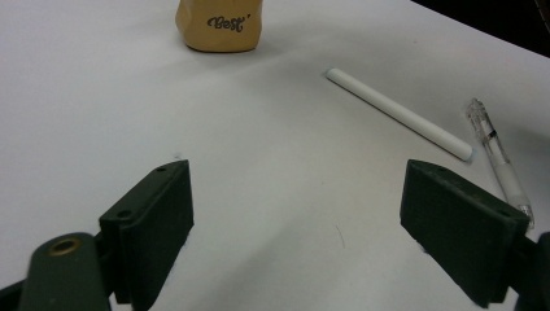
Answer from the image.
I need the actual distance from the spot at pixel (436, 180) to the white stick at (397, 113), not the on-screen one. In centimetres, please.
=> 18.1 cm
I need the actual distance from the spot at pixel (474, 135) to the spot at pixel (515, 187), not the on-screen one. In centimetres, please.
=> 6.6 cm
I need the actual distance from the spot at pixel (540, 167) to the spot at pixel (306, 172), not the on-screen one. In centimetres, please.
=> 21.1 cm
